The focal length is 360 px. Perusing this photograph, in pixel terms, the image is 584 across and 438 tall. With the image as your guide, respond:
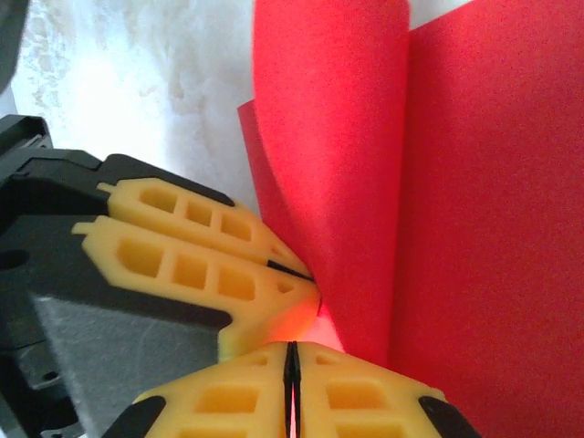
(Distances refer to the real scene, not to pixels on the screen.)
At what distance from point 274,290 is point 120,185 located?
0.05 m

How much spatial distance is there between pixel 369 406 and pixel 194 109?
12.2 centimetres

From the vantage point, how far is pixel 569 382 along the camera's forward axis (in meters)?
0.06

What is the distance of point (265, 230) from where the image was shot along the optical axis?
0.11 m

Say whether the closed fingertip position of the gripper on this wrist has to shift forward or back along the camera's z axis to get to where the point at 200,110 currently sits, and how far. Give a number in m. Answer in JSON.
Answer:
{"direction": "forward", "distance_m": 0.047}

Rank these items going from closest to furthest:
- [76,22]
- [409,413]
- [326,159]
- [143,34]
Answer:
[409,413] < [326,159] < [143,34] < [76,22]

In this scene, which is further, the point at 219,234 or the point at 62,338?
the point at 219,234

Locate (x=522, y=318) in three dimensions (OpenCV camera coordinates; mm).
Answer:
(44, 18, 67)

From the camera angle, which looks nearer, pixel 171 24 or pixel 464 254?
pixel 464 254

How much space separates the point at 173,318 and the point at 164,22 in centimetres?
13.1

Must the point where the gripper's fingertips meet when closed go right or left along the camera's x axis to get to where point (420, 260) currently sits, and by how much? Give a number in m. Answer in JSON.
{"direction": "right", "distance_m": 0.028}

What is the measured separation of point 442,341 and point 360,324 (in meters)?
0.02

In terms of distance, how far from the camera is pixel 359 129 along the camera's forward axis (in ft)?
0.24

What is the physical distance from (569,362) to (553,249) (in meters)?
0.02

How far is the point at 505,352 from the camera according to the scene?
0.07 meters

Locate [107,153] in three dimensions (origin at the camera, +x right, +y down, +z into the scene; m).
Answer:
(-0.127, -0.048, 0.245)

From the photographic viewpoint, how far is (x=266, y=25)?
8.0 cm

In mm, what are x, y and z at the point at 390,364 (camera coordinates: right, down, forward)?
(25, 36, 91)

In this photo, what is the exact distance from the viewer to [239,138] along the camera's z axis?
0.406ft

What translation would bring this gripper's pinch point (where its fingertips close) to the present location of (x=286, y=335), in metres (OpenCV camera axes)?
(-0.002, -0.006, 0.001)

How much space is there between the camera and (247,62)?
0.11 m

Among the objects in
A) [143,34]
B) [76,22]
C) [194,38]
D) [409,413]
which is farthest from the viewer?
[76,22]

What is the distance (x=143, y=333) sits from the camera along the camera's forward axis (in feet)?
0.23

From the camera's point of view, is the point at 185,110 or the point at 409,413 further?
the point at 185,110

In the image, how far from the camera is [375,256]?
0.08 meters

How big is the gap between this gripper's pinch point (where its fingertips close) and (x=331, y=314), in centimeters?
1.5
